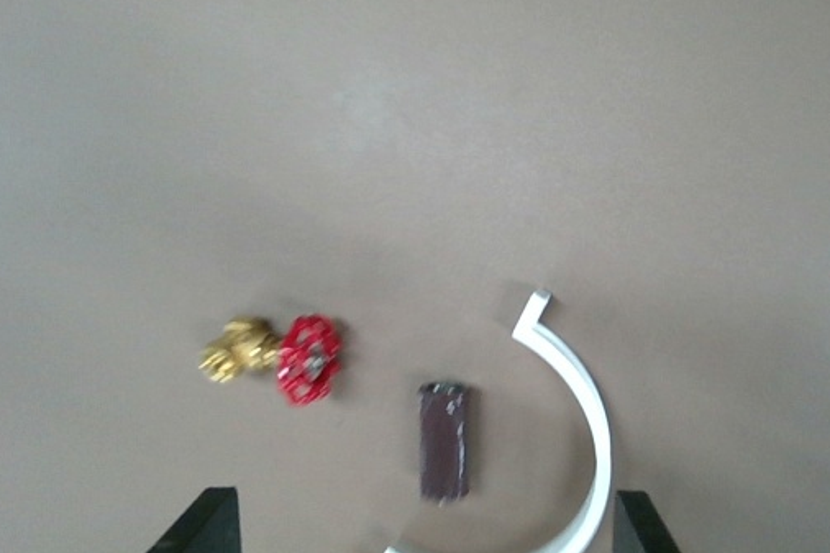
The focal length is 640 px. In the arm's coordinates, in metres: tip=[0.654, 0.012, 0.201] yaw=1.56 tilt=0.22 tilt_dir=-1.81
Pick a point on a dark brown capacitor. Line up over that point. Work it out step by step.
Dark brown capacitor: at (445, 401)
Where the gripper would land: (524, 379)
Error right in the picture ≈ -0.041 m
Error up in the picture ≈ -0.008 m
Picture right, in the arm's axes = (cos(yaw), sin(yaw)) = (cos(1.56), sin(1.56)) = (0.011, 1.000)
Picture up, in the arm's axes = (-sin(yaw), cos(yaw)) = (-1.000, 0.011)
Move = error right * picture right + error up * picture up = -0.041 * (0.011, 1.000) + (-0.008) * (-1.000, 0.011) = (0.008, -0.041) m
Goal = tip + move = (0.654, 0.012) + (0.008, -0.041) = (0.662, -0.029) m
Length of the move = sqrt(0.008^2 + (-0.041)^2) = 0.042 m
Lined up before moving (within 0.02 m)? 0.042 >= 0.02, so no
